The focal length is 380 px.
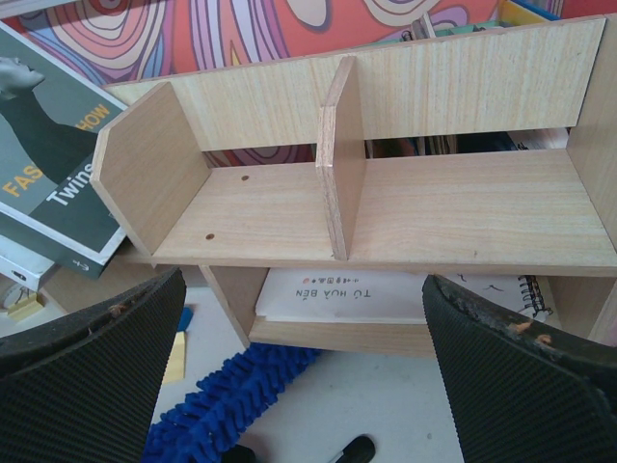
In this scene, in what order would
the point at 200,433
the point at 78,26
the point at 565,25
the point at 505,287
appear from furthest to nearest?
the point at 78,26
the point at 505,287
the point at 200,433
the point at 565,25

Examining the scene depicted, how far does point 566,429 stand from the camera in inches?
2.73

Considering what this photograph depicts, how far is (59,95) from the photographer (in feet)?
1.201

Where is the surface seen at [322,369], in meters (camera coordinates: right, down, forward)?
(0.020, 0.179, 0.510)

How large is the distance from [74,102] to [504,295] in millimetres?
461

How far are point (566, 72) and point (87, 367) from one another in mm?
361

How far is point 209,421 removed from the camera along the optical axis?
0.353 meters

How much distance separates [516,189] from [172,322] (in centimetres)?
29.5

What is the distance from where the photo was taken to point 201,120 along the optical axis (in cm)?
40.1

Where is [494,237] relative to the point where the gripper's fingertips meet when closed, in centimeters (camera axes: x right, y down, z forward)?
(14.1, -1.6, 13.5)

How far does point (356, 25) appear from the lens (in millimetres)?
617

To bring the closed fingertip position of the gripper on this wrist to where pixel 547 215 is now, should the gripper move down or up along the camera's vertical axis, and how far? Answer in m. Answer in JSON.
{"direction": "up", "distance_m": 0.033}

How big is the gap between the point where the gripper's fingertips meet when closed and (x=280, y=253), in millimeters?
174

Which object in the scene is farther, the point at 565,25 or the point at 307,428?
the point at 307,428

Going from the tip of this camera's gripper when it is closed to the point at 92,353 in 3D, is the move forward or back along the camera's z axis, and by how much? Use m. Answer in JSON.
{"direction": "back", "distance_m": 0.063}

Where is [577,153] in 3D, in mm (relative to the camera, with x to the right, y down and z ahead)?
(226, -69, 316)

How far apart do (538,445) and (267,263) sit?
262mm

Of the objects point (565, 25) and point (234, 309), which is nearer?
point (565, 25)

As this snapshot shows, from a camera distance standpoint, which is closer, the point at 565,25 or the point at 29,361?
the point at 29,361

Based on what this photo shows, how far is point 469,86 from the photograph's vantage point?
0.316 m

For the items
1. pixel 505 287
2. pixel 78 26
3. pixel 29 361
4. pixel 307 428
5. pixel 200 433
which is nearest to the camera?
pixel 29 361

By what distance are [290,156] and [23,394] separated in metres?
0.662

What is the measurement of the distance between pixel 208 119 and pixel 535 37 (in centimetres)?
29.8

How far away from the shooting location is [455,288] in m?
0.123

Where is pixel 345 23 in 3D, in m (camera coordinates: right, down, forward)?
(0.062, -0.344, 0.616)

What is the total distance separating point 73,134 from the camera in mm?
356

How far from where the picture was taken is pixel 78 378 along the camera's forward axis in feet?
0.266
